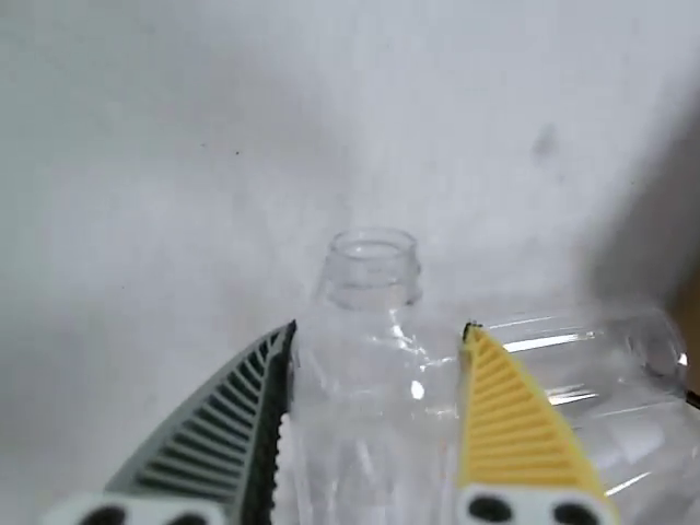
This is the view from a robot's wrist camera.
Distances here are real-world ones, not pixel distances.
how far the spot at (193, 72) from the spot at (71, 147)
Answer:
about 5.0 cm
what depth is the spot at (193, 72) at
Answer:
about 17.1 cm
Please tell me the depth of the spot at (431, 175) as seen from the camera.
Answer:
about 17.9 cm
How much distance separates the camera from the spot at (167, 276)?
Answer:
about 18.2 cm
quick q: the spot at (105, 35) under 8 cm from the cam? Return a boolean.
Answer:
false
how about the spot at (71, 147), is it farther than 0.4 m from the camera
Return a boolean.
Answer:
false
